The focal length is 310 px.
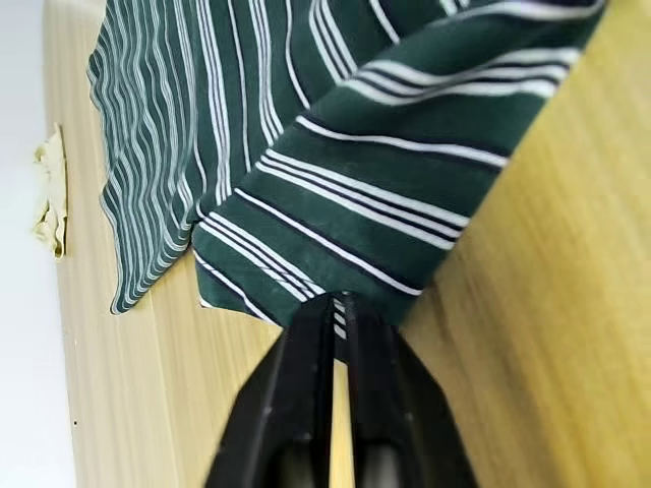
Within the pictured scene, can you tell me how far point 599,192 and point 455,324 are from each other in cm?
4.9

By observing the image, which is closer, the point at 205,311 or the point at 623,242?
the point at 623,242

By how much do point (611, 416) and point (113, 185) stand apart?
1.282ft

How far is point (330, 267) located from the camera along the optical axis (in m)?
0.106

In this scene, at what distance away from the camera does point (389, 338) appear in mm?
71

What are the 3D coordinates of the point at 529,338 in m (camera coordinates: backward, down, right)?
(-0.082, 0.019, 0.053)

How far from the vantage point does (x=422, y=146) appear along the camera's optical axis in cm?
8.4

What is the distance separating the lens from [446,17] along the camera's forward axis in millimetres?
79

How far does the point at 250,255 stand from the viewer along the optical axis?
0.134m

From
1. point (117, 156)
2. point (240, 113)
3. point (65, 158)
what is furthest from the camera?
point (65, 158)

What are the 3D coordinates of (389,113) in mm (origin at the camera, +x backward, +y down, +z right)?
(-89, -44, 17)

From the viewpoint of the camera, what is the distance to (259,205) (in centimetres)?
13.3

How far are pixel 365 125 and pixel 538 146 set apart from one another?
0.047 metres

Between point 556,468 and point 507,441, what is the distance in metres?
0.012

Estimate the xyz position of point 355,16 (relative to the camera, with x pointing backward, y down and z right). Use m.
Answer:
(-0.094, -0.076, 0.008)

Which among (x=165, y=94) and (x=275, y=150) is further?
(x=165, y=94)

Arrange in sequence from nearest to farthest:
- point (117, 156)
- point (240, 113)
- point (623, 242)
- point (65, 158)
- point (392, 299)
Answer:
point (623, 242) → point (392, 299) → point (240, 113) → point (117, 156) → point (65, 158)

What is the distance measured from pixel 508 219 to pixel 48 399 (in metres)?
0.765

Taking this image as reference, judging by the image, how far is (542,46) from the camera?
2.86 inches

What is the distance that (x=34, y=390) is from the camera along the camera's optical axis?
53.6cm

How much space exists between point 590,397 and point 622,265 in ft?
0.107

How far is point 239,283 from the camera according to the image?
13.6 cm

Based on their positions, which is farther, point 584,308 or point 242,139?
point 242,139
